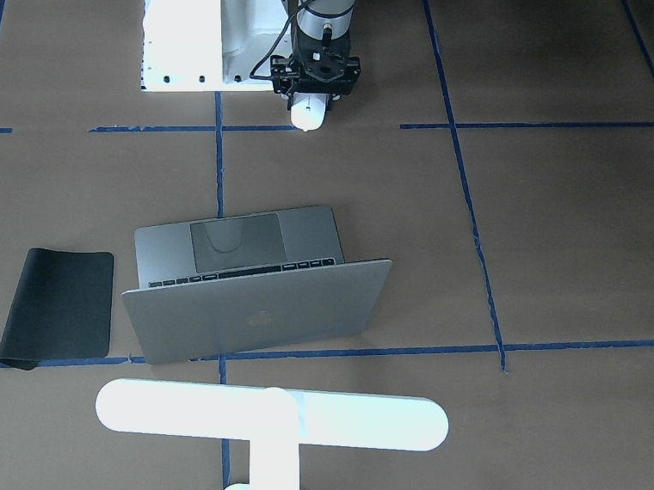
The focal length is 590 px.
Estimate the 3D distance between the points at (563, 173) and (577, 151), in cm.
5.6
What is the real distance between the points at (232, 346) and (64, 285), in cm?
26.4
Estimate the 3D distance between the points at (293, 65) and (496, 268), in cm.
44.0
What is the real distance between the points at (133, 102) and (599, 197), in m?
0.79
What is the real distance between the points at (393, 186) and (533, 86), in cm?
35.0
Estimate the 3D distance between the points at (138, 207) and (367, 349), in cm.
41.1
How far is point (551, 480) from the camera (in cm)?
78.4
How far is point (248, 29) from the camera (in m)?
1.04
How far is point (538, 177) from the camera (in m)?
0.99
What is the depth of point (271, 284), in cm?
66.9
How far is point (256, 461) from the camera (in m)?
0.44
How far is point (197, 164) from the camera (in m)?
0.96
